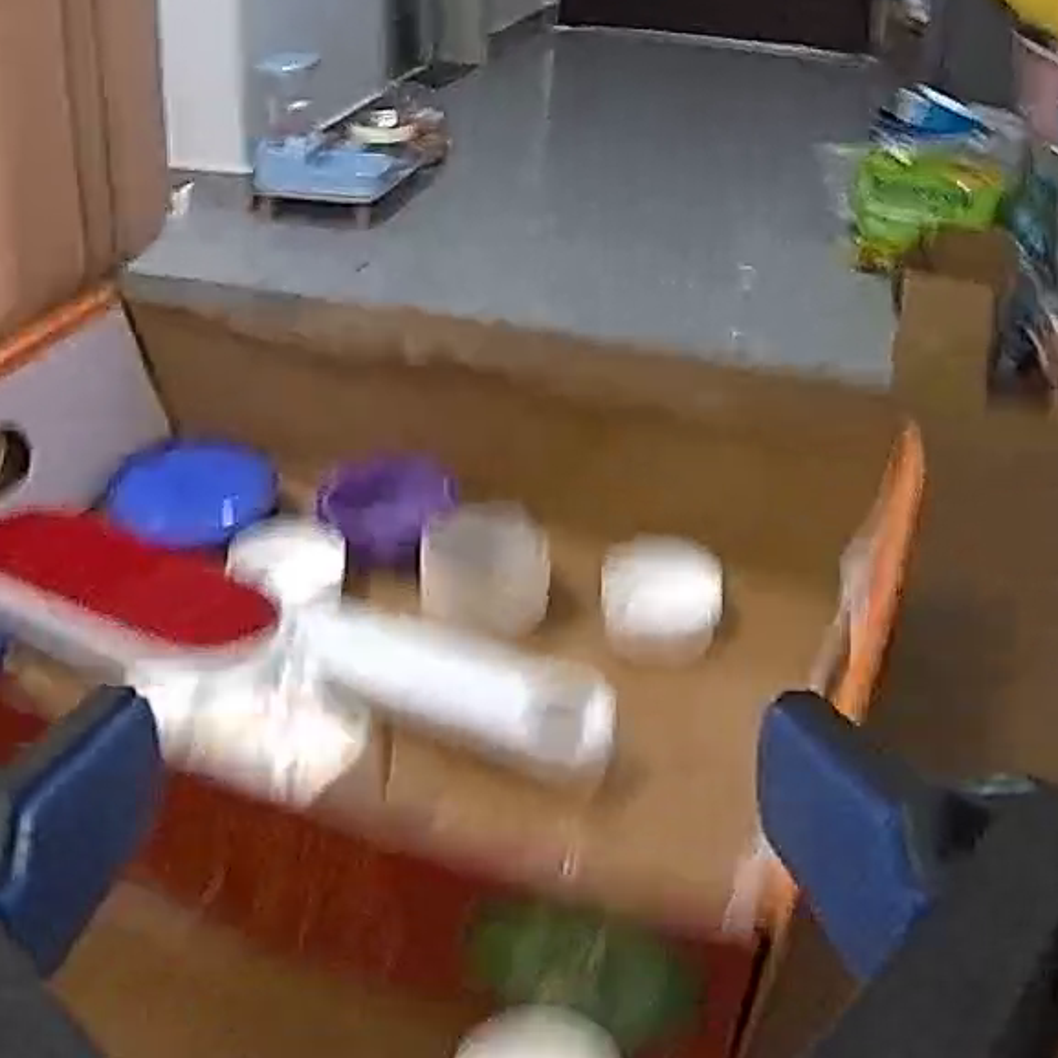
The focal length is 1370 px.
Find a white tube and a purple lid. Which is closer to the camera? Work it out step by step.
White tube: pixel (459, 694), depth ≈ 39.2 cm
Purple lid: pixel (385, 501), depth ≈ 50.3 cm
Comparison: 39.2 < 50.3
Answer: white tube
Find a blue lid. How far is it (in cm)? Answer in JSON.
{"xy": [193, 492], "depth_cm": 50.9}
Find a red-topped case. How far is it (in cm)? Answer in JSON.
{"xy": [120, 602], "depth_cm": 42.1}
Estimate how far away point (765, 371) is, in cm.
63.6
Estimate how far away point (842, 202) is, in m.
3.147
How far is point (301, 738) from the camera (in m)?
0.385
